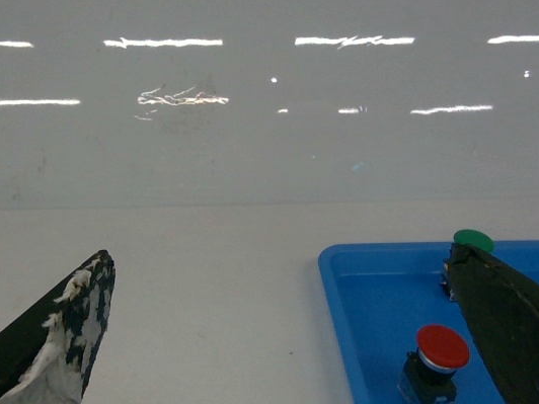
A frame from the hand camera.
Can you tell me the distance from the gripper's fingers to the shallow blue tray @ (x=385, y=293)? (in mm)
about 399 millimetres
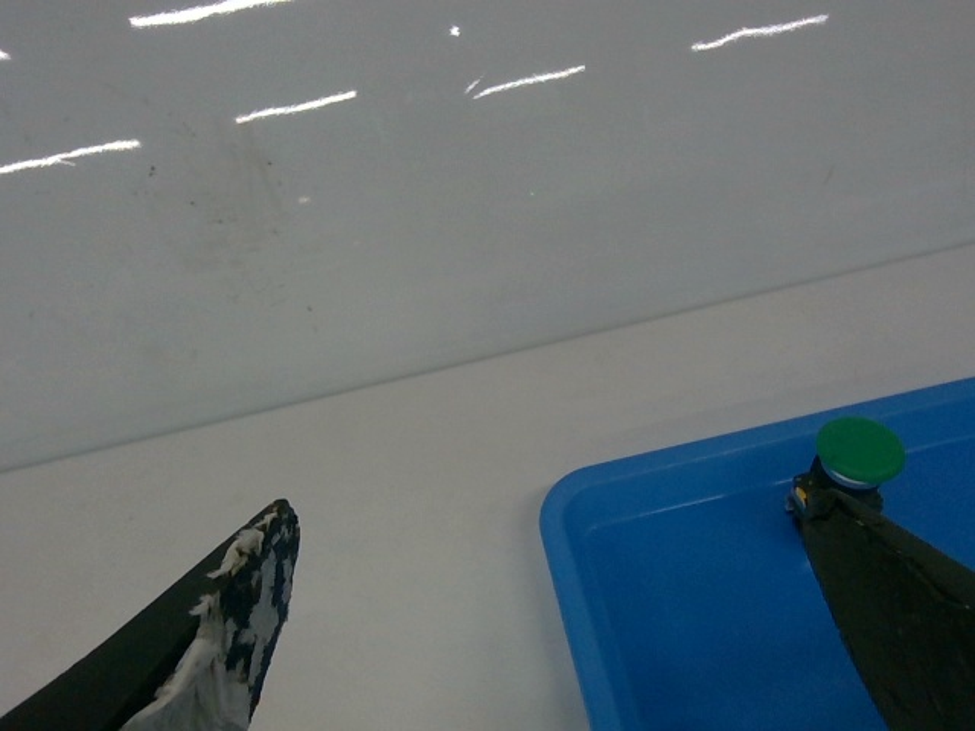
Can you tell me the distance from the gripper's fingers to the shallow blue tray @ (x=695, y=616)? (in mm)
about 260 millimetres
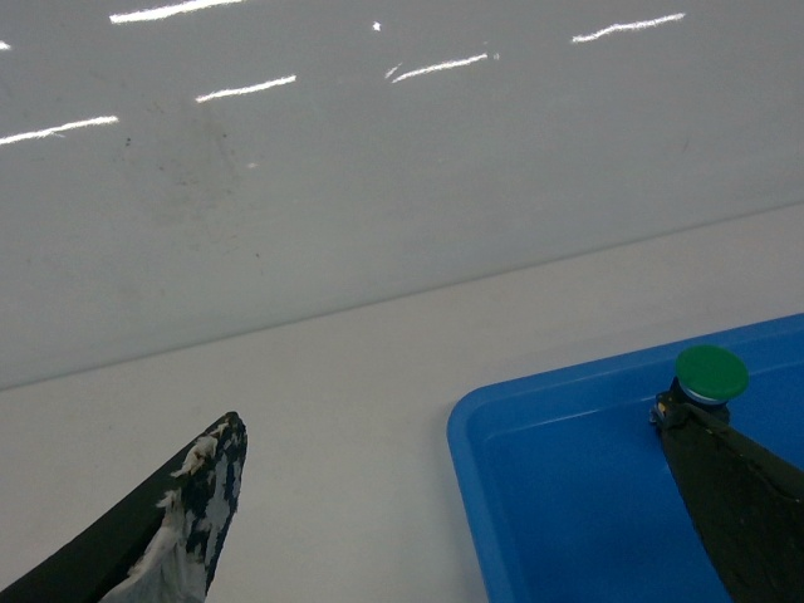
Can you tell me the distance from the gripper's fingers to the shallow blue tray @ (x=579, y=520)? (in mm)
about 259 millimetres
